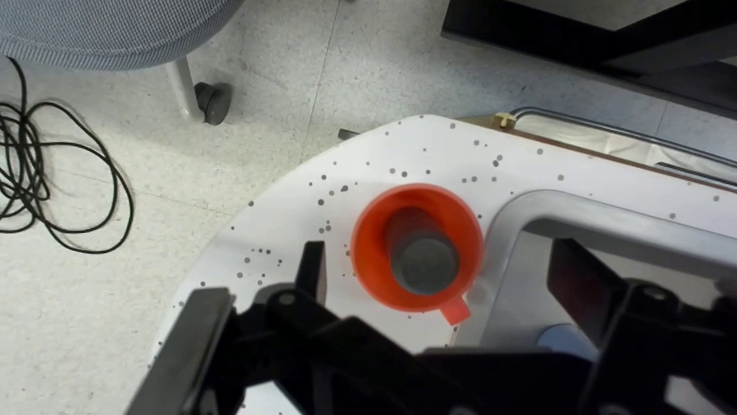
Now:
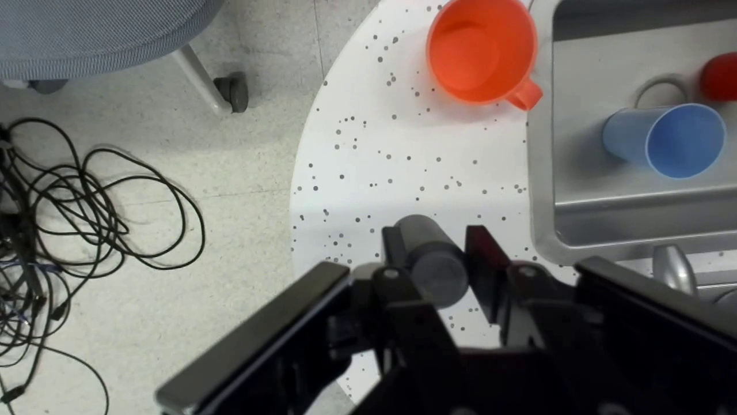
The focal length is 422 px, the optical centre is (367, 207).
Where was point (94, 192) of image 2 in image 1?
[29, 145]
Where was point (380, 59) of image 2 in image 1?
[317, 202]
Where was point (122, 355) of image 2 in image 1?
out of view
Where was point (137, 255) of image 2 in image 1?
[49, 223]
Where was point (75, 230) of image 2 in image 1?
out of view
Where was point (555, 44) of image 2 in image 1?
[518, 234]
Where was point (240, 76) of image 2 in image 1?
[227, 89]
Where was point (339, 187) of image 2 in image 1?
hidden
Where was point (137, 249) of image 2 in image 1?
[52, 218]
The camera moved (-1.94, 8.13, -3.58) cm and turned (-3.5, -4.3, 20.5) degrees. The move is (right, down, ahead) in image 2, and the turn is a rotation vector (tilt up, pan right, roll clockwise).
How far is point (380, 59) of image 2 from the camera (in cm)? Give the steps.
Match in image 1: (317, 202)
Lens distortion: small
Without the rotation = (317, 202) rotated by (3.5, 4.3, -20.5) degrees = (345, 189)
Disparity in y = 189 - 59 = 130 px
Pixels from centre = 189 - 207 = -18 px
Depth = (focal length * move down - pixels from centre * move ahead) / disparity = (422 * 8.13 - (-18) * (-3.58)) / 130 = (3430.86 - 64.44) / 130 = 3366.42 / 130 = 25.9 cm
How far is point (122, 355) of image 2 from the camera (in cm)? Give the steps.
Match in image 1: out of view, so can't triangulate
Depth: about 94.9 cm
